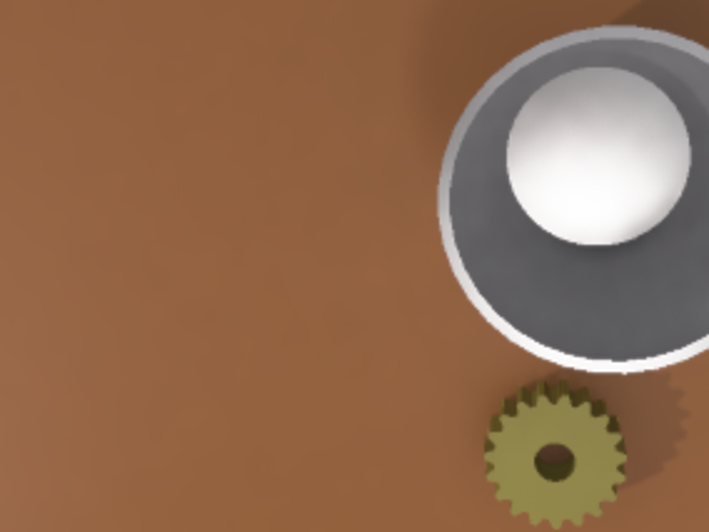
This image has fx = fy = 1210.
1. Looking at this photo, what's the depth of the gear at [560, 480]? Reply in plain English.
39.8 centimeters or so.
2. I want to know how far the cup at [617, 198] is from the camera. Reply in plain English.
Somewhere near 38.3 centimeters.
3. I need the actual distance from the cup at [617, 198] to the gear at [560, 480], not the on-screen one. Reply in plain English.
Best guess: 9.4 centimeters.
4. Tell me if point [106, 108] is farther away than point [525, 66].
Yes.
